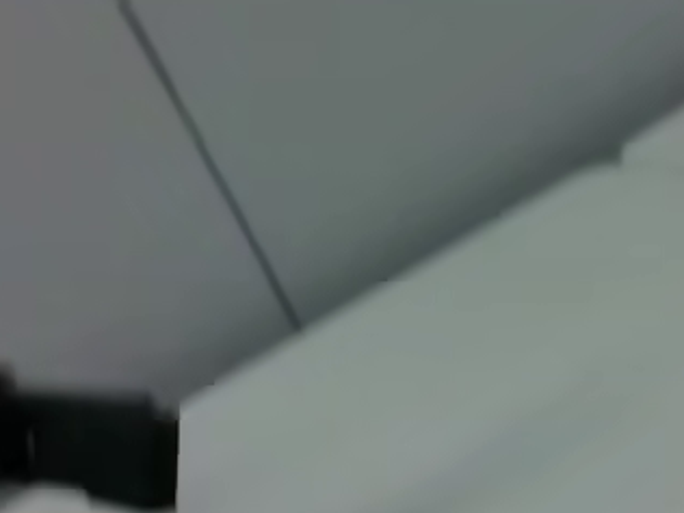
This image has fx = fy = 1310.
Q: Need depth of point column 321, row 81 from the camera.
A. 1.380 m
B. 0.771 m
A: B
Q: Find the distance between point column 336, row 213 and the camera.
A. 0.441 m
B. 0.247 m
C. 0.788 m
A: C
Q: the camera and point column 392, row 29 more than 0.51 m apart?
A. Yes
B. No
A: A
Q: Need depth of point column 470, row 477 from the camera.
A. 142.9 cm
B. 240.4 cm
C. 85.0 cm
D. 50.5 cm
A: D
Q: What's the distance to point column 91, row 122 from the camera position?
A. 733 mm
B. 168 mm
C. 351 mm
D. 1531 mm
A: A
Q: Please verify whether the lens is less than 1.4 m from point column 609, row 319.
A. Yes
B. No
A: A
